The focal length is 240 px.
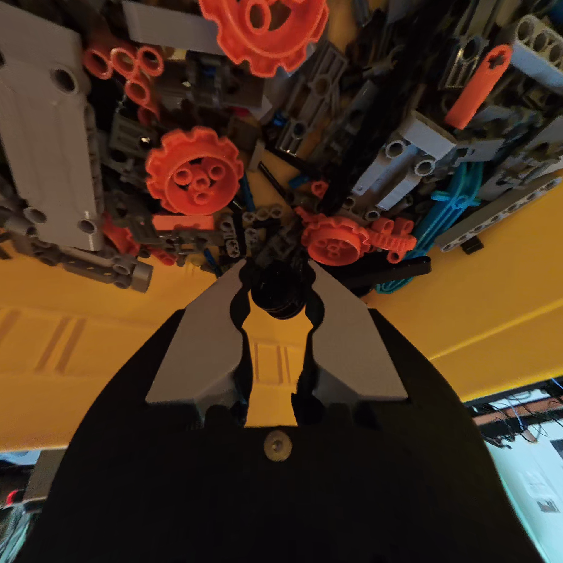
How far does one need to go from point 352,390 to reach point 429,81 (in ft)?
0.381

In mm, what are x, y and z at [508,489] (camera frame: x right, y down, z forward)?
(3084, 2829, 3207)

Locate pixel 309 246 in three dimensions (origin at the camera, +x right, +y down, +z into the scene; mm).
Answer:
(16, -20, 132)

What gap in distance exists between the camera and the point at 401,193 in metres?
0.113

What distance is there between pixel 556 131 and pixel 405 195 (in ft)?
0.181

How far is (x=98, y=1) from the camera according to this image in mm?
67

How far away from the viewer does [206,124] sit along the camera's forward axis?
0.311 feet

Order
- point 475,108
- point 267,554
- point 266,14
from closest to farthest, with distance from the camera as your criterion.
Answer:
point 267,554
point 266,14
point 475,108

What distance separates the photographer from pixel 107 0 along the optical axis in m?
0.069

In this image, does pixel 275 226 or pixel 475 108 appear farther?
pixel 275 226

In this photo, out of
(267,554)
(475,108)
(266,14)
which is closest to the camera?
(267,554)

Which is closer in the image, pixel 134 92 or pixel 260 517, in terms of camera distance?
pixel 260 517

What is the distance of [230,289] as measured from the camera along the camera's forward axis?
0.345 ft

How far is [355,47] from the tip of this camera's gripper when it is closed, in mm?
102

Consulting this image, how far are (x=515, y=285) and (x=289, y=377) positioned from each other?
0.134 metres

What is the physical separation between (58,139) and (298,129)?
8.6cm

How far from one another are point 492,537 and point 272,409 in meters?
0.115

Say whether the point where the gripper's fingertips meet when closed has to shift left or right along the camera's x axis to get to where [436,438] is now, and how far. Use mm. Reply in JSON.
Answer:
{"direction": "right", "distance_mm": 37}

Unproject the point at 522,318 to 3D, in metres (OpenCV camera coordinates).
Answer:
(0.117, 0.018, 0.115)

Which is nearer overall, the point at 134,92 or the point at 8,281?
the point at 134,92

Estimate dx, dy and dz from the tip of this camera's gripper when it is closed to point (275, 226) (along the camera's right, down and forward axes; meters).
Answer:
(-0.002, -0.020, -0.010)

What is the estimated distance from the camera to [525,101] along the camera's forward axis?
0.097 m

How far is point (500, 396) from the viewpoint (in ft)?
3.808

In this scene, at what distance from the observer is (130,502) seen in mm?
43

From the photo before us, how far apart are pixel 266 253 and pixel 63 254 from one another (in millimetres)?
99

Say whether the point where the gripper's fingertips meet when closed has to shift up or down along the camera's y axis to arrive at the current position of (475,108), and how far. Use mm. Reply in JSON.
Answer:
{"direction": "up", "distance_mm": 51}

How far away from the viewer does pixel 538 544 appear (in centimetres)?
292.0
